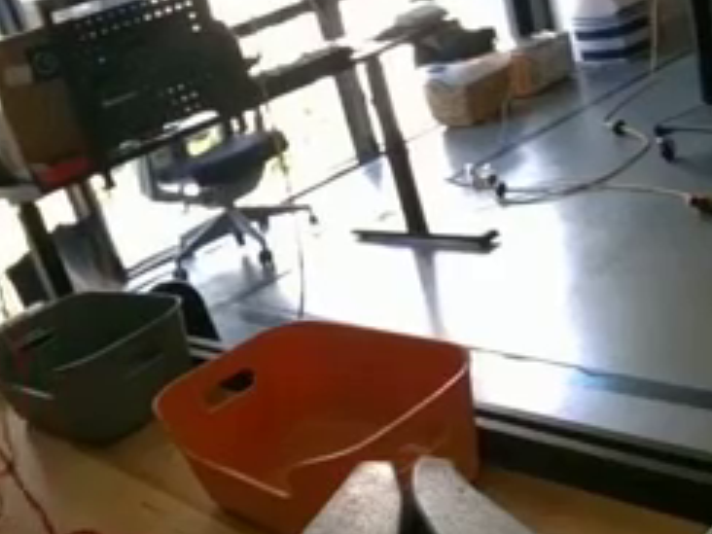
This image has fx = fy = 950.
**Question:** Which object has the greater depth, pixel 687,360 or pixel 83,506?
A: pixel 687,360 B: pixel 83,506
**Answer:** A

**Question:** Which object has the greater depth, pixel 695,89 or pixel 710,339?
A: pixel 710,339 B: pixel 695,89
**Answer:** B

**Question:** Which object has the greater depth, pixel 707,100 or pixel 535,439?
A: pixel 707,100 B: pixel 535,439
**Answer:** A

